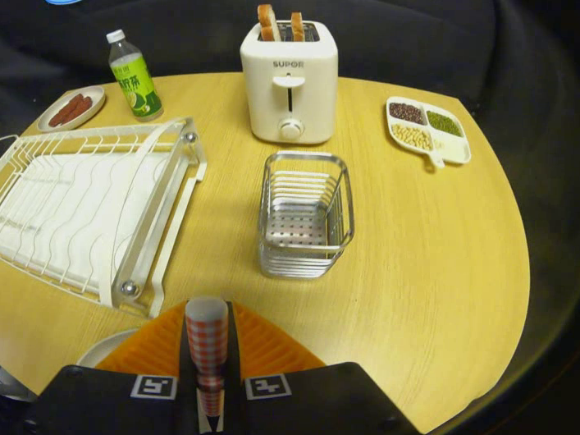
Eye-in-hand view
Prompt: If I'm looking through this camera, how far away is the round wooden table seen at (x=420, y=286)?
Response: 26.6 centimeters

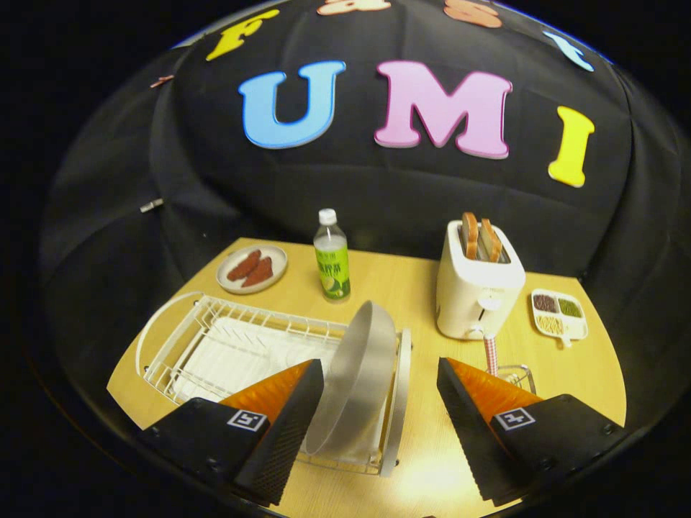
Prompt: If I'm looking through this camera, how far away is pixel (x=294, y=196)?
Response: 66.7 centimeters

